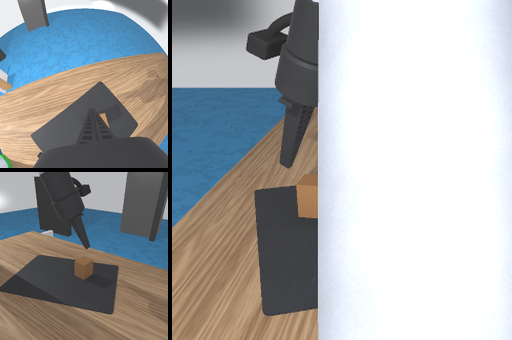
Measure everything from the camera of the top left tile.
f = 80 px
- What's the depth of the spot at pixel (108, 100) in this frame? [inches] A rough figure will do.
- I'd say 10 in.
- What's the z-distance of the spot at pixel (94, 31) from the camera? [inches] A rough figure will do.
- Depth: 62 in.
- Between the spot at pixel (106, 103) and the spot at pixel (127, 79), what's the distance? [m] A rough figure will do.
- Estimated: 0.15 m.
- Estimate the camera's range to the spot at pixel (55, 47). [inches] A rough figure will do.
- Maybe 50 in.
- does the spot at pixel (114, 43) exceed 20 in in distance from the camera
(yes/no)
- yes
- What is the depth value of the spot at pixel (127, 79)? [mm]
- Somewhere near 291 mm.
